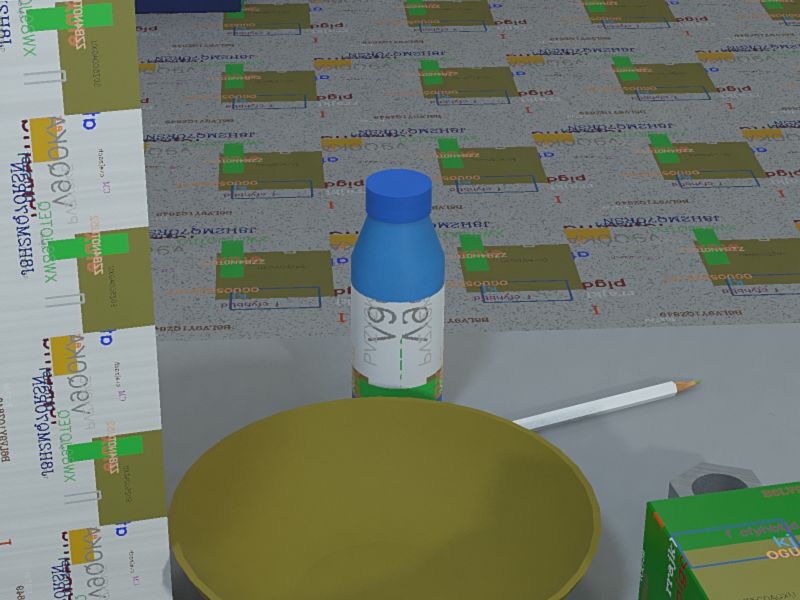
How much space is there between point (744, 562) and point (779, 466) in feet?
0.662

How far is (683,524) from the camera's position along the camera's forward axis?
678 millimetres

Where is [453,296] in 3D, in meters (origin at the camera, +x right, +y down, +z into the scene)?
(0.074, -0.005, 2.579)

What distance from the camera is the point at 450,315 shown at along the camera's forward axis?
2.532 m

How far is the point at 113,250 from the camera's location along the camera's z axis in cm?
64.8

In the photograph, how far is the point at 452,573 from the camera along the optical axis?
773 millimetres

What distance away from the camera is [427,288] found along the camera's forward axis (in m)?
0.837

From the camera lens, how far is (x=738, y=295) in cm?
258.9

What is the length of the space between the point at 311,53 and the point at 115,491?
2.737 m

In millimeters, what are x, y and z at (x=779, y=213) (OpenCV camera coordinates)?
(577, -131, 2818)

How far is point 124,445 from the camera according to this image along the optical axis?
0.686 metres

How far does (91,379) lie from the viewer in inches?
26.37

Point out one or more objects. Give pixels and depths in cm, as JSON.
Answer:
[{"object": "bottle", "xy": [397, 291], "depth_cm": 83.3}]

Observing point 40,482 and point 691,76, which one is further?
point 691,76

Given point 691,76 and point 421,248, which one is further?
point 691,76

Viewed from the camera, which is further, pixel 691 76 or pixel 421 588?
pixel 691 76

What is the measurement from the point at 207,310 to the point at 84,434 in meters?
1.865

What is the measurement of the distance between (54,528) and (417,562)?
0.163 metres
